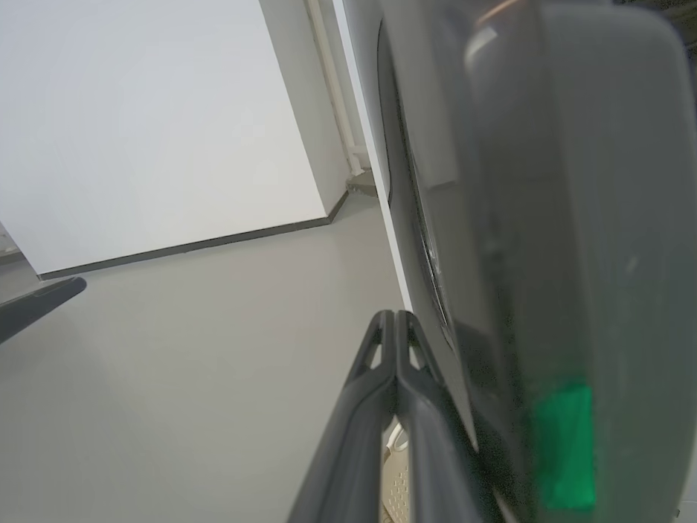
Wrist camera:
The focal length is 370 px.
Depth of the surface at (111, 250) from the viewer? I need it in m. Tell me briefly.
The surface at (111, 250) sits 1.64 m from the camera.
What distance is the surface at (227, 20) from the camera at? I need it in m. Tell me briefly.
The distance from the camera to the surface at (227, 20) is 1.14 m.
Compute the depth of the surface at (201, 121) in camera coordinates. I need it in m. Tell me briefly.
In camera coordinates, the surface at (201, 121) has a depth of 1.34 m.
